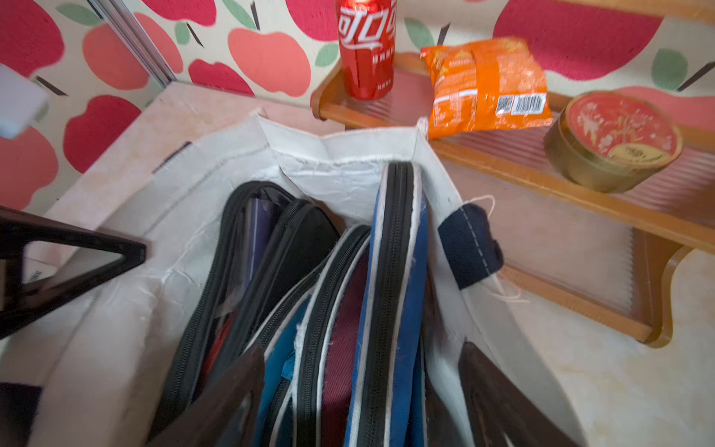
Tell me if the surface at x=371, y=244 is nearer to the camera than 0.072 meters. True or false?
False.

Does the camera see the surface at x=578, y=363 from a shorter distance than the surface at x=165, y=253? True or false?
False.

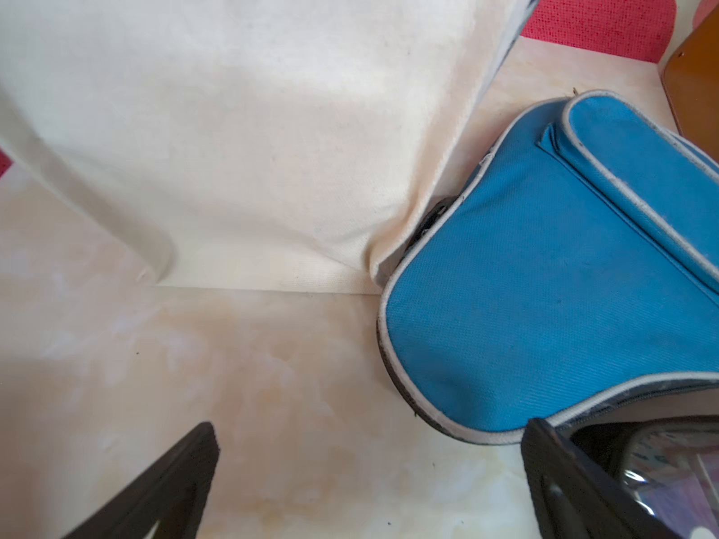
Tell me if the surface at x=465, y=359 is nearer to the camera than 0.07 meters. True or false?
False.

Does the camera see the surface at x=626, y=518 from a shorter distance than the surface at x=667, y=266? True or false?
True.

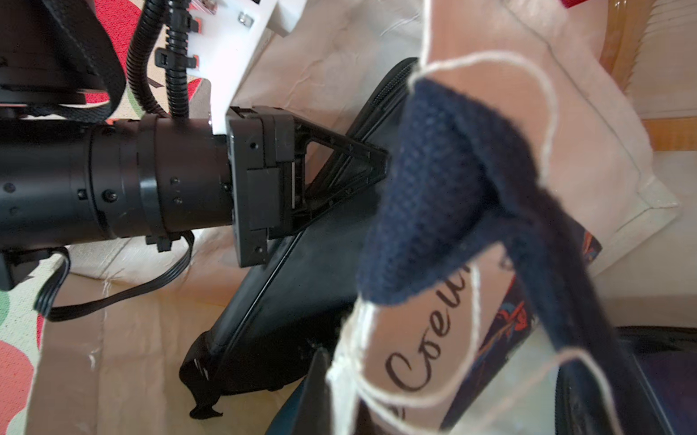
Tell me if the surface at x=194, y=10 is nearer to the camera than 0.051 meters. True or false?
False.

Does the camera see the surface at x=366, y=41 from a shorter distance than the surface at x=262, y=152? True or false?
False.

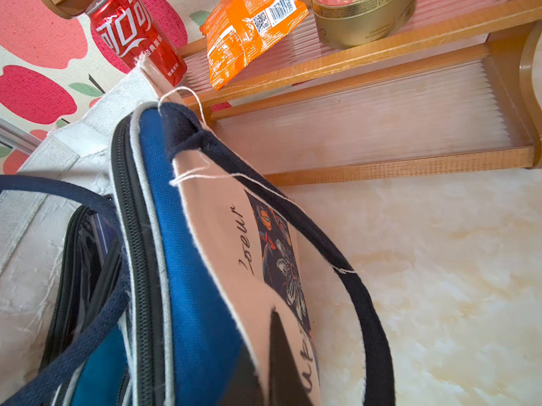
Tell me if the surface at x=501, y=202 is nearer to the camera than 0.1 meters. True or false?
False.

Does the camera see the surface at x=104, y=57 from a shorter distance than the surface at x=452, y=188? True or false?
False.

